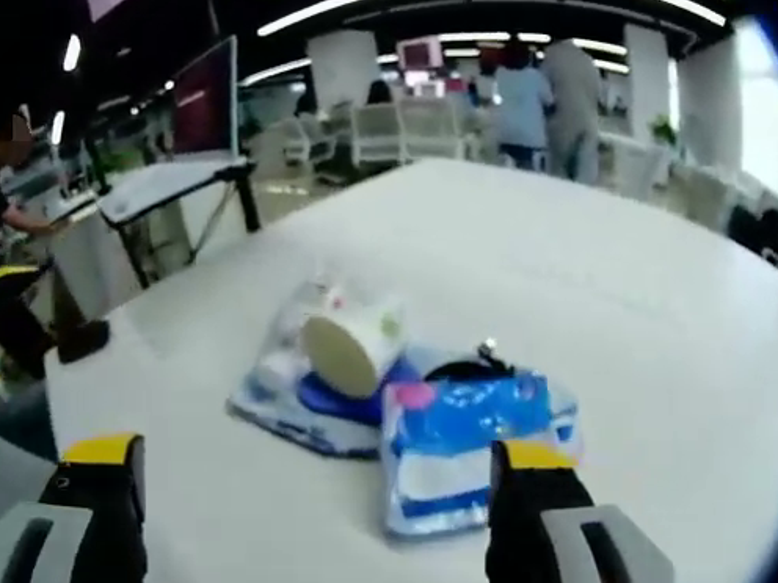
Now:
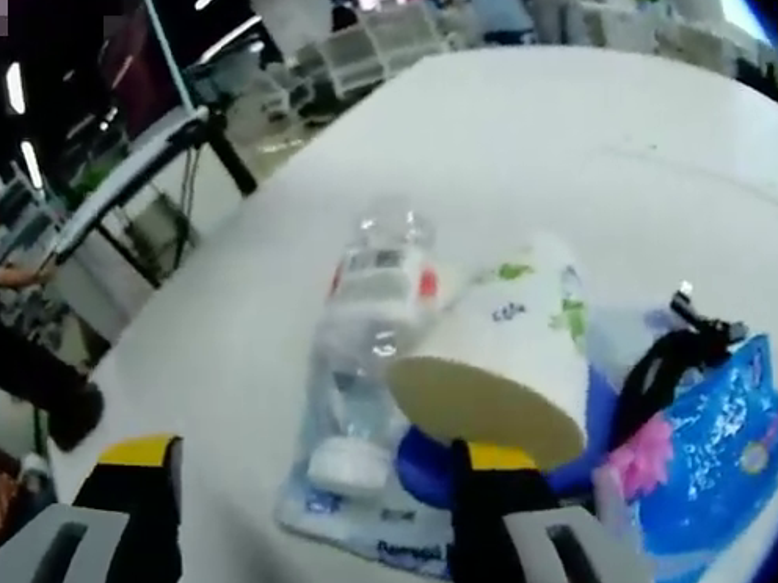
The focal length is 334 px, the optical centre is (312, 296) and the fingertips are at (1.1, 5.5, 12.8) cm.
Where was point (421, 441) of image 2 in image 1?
[315, 377]
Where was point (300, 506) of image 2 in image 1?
[243, 397]
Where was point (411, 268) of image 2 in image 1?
[331, 296]
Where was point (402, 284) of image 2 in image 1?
[323, 301]
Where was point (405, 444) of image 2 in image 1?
[307, 377]
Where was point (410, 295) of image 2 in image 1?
[325, 306]
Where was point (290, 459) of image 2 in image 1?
[242, 379]
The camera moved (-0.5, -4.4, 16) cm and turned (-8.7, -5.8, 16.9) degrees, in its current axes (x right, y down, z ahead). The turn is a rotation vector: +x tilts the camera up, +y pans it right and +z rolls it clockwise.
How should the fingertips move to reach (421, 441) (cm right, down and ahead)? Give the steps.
Same point in image 1: (315, 377)
Lens distortion: too large to triangulate
Depth ≈ 13.4 cm
Right of the camera ≈ 4.9 cm
Down from the camera ≈ 6.5 cm
Offset = (right, down, depth) − fingertips = (4.9, 6.5, 13.4) − (1.1, 5.5, 12.8) = (3.8, 1.0, 0.6) cm
Between the fingers? maybe
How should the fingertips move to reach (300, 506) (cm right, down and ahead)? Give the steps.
Same point in image 1: (243, 397)
Lens distortion: too large to triangulate
Depth ≈ 13.6 cm
Right of the camera ≈ -0.6 cm
Down from the camera ≈ 10.0 cm
Offset = (right, down, depth) − fingertips = (-0.6, 10.0, 13.6) − (1.1, 5.5, 12.8) = (-1.7, 4.5, 0.8) cm
Between the fingers? no
